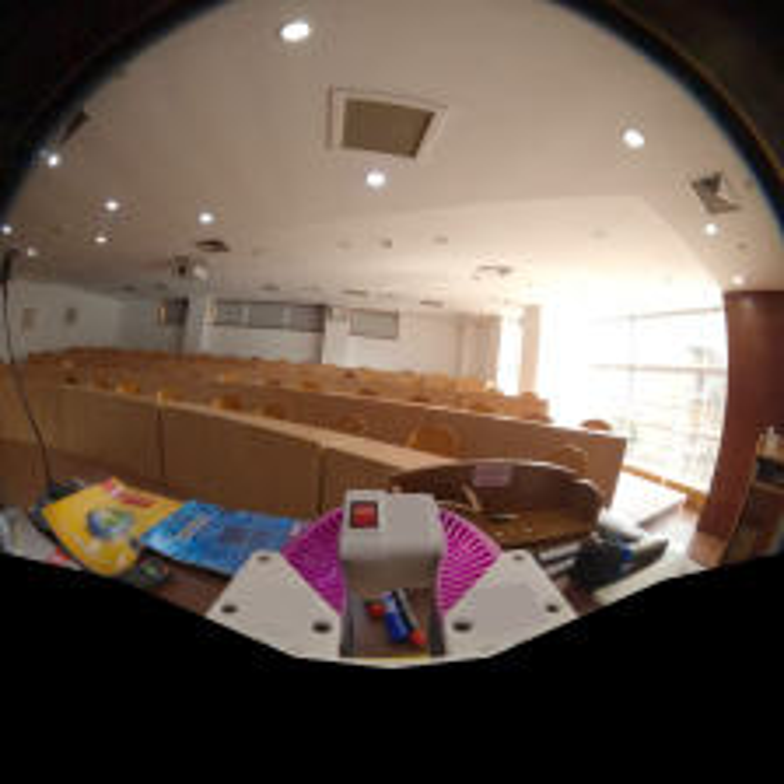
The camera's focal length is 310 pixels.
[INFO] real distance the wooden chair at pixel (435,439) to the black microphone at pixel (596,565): 209.0 cm
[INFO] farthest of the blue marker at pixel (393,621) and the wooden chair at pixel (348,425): the wooden chair
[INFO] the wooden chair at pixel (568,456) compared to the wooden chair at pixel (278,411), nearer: the wooden chair at pixel (568,456)
